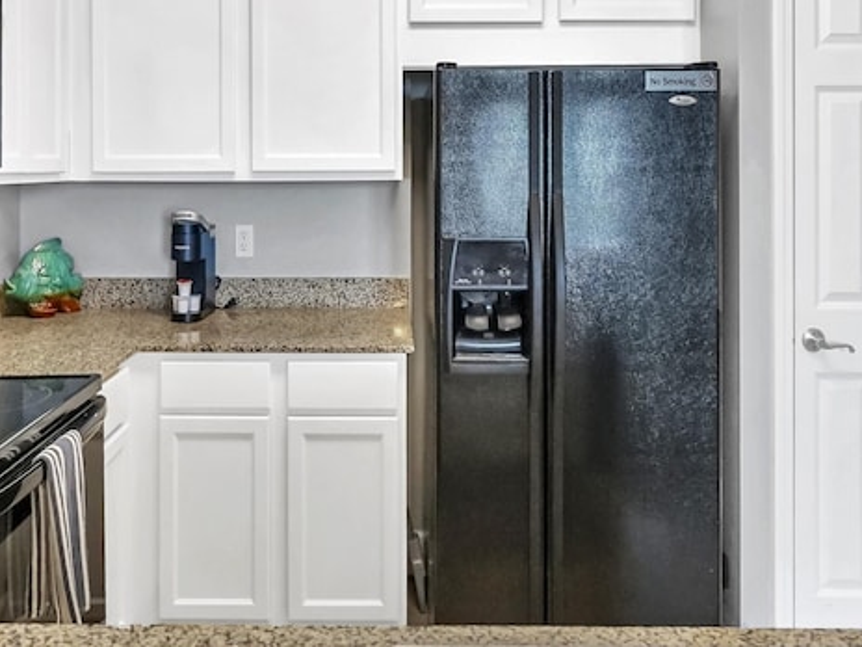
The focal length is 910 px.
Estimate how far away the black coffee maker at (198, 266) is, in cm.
283.0
